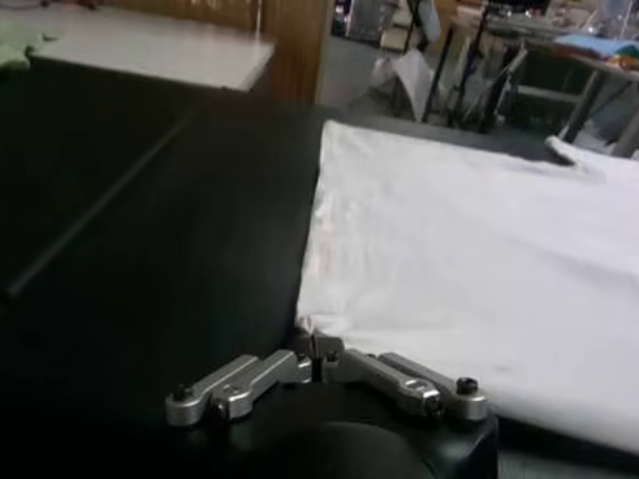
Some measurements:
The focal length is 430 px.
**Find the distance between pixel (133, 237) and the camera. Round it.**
Roughly 34 centimeters.

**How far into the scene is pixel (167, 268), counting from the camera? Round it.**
Roughly 31 centimeters.

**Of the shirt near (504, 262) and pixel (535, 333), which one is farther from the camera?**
The shirt near (504, 262).

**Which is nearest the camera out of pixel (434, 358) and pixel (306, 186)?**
Pixel (434, 358).

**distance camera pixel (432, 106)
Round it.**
Roughly 345 centimeters.

